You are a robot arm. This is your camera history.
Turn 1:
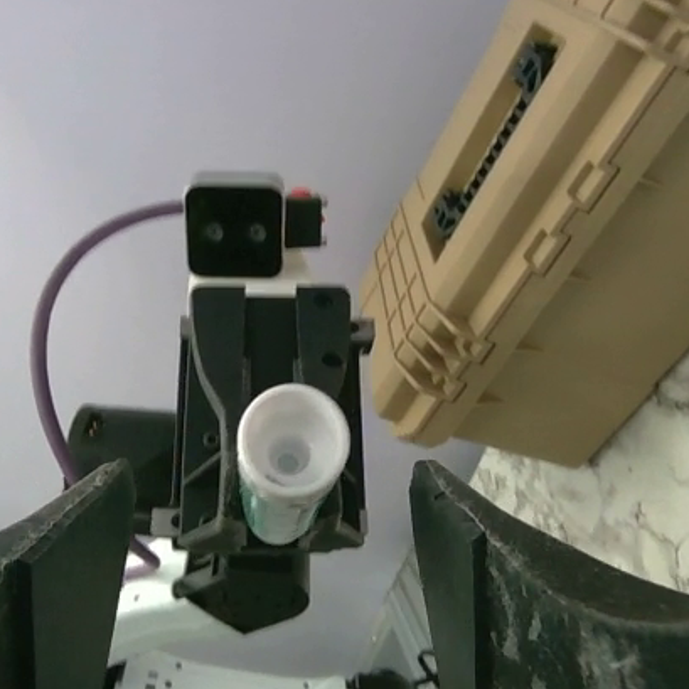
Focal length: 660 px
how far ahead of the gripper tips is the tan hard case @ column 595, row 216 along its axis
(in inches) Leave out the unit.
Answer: 10.7
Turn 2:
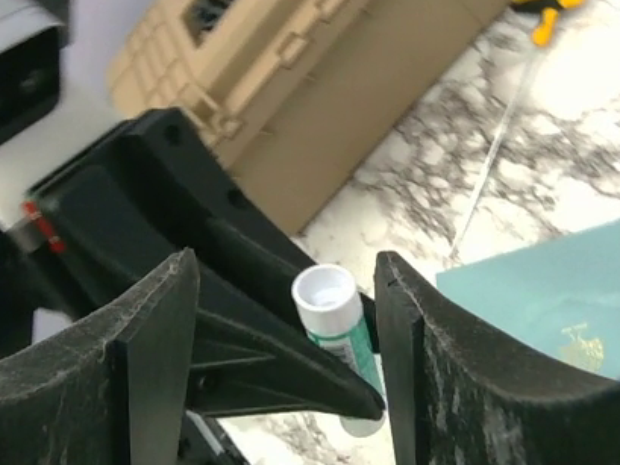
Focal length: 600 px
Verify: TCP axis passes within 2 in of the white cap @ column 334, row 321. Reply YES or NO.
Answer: YES
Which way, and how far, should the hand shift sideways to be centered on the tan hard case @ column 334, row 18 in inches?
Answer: right 1.1
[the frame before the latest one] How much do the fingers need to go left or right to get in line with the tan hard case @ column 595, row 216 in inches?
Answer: right 7.8
